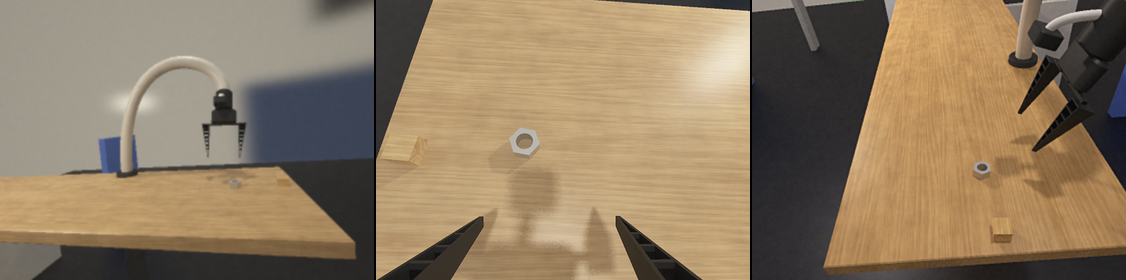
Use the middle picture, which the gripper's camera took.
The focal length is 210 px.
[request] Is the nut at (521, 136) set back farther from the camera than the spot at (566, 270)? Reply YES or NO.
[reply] YES
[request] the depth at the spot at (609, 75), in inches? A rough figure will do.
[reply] 12in
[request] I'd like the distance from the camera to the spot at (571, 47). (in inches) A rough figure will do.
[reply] 13in
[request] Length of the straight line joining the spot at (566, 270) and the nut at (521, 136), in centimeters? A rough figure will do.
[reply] 16cm
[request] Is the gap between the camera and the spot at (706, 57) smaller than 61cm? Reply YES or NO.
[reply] YES
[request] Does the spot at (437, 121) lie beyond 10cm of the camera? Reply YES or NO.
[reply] YES
